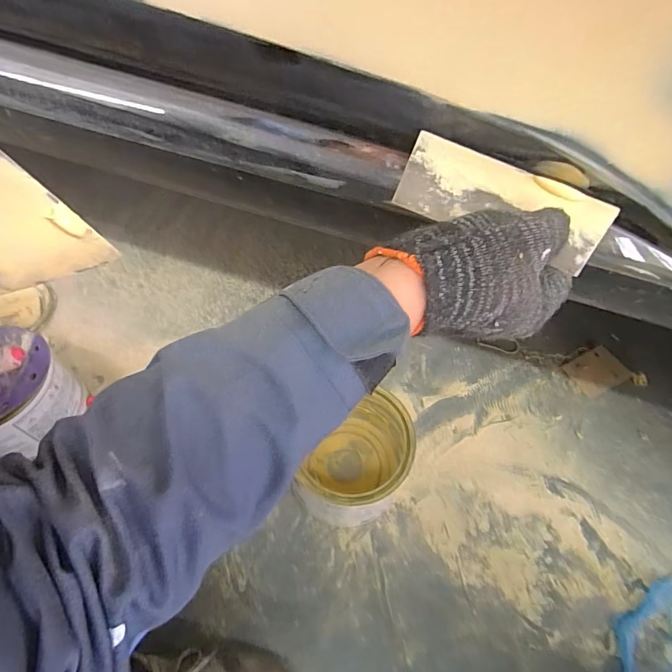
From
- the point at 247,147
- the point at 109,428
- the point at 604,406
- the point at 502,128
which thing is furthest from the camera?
the point at 604,406

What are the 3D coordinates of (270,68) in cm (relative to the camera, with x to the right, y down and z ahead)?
(-4.5, -18.5, 29.7)

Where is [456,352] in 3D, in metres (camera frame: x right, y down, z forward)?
(0.211, 0.029, 0.750)

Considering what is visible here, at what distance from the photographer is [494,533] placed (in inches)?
23.76

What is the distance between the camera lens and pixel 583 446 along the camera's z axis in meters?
0.68

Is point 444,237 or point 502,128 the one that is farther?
point 502,128

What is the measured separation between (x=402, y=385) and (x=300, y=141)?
0.45 m

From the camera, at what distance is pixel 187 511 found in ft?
0.62

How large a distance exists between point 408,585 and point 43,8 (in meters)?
0.69

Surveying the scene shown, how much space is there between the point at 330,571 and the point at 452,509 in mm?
194

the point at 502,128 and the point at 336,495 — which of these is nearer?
the point at 502,128

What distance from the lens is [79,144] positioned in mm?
452

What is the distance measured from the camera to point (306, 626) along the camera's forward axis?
52.4cm

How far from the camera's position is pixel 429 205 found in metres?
0.27

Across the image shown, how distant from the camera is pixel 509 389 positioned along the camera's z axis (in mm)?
721

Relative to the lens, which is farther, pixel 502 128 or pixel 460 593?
pixel 460 593

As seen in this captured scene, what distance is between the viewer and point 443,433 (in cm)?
67.6

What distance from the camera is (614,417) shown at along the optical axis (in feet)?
2.31

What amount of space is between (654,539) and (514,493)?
0.20 metres

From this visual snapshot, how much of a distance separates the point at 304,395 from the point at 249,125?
0.26 m

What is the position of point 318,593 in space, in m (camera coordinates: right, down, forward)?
(-0.023, 0.327, 0.544)

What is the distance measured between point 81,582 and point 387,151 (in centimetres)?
33.4

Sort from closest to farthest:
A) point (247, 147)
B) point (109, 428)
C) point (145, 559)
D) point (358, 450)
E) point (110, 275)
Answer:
point (145, 559), point (109, 428), point (247, 147), point (358, 450), point (110, 275)
